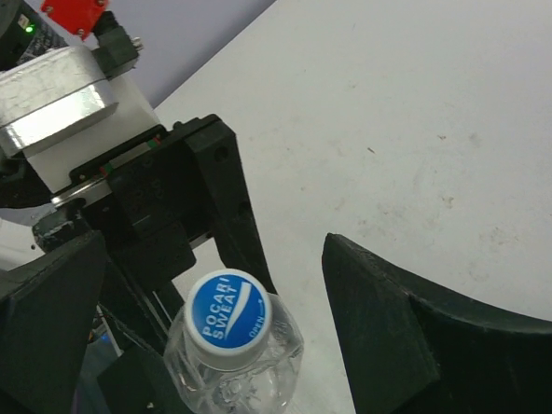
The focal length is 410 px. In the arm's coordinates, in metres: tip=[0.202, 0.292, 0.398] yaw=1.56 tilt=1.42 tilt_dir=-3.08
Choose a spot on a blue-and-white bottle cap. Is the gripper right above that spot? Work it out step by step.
Blue-and-white bottle cap: pixel (227, 306)
Spot straight below the gripper: (271, 290)
Error right in the image: about 0.006 m (measured in the arm's xy plane; from this camera angle, the point appears left of the landing spot)
Error up in the image: about -0.025 m
Image right, in the arm's axes = (cos(yaw), sin(yaw)) = (cos(1.56), sin(1.56)) = (0.011, 1.000)
Image up, in the arm's axes = (-sin(yaw), cos(yaw)) = (-1.000, 0.011)
Move = error right * image right + error up * image up = 0.006 * (0.011, 1.000) + (-0.025) * (-1.000, 0.011) = (0.025, 0.006) m
Target = tip + move = (0.202, 0.292) + (0.025, 0.006) = (0.227, 0.298) m
Length of the move = sqrt(0.025^2 + 0.006^2) = 0.026 m
Lined up (within 0.02 m)? 0.026 >= 0.02, so no
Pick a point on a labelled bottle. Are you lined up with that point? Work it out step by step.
Labelled bottle: pixel (233, 353)
Spot straight below the gripper: (271, 290)
Error right in the image: about 0.007 m (measured in the arm's xy plane; from this camera angle, the point appears left of the landing spot)
Error up in the image: about -0.040 m
Image right, in the arm's axes = (cos(yaw), sin(yaw)) = (cos(1.56), sin(1.56)) = (0.011, 1.000)
Image up, in the arm's axes = (-sin(yaw), cos(yaw)) = (-1.000, 0.011)
Move = error right * image right + error up * image up = 0.007 * (0.011, 1.000) + (-0.040) * (-1.000, 0.011) = (0.040, 0.007) m
Target = tip + move = (0.202, 0.292) + (0.040, 0.007) = (0.242, 0.299) m
Length of the move = sqrt(0.040^2 + 0.007^2) = 0.041 m
Lined up (within 0.02 m)? 0.041 >= 0.02, so no
